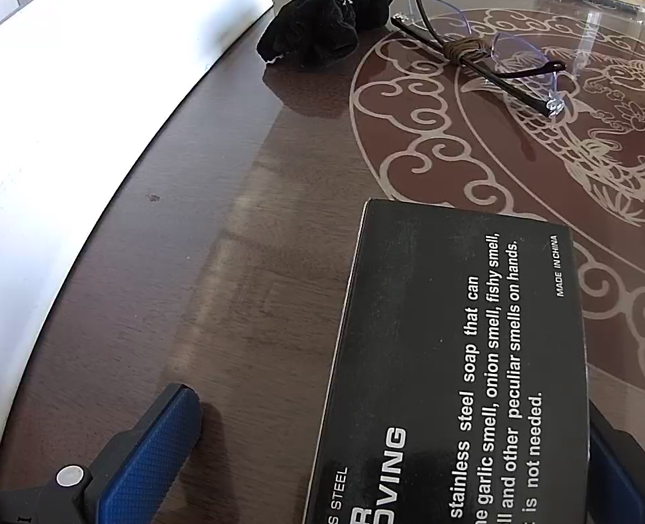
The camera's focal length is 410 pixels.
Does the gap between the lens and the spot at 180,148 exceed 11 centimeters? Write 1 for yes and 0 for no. 1
